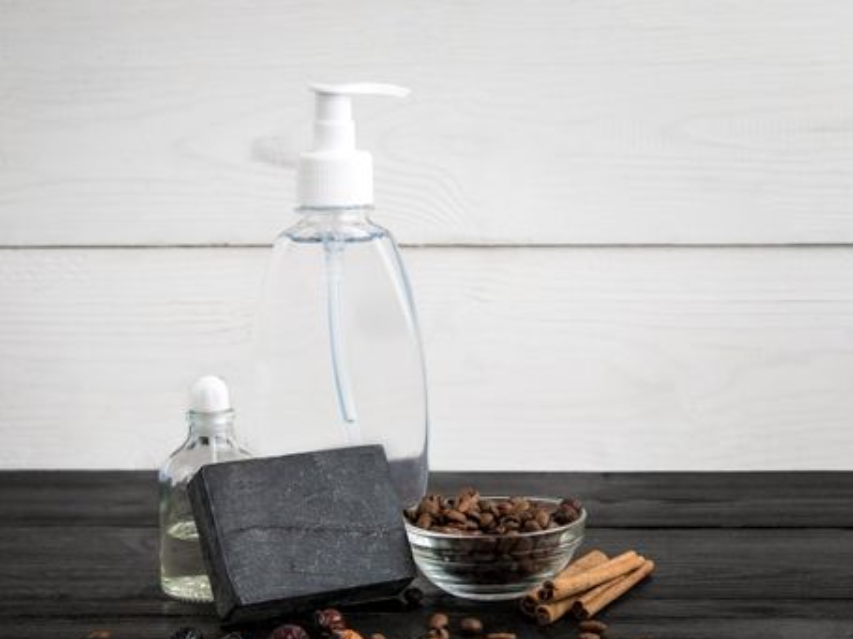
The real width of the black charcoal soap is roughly 86 mm.
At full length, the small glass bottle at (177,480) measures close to 98 mm.
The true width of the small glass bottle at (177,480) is 41 mm.
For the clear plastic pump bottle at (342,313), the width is 74 mm.
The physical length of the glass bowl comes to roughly 70 mm.
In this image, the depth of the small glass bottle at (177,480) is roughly 1095 mm.
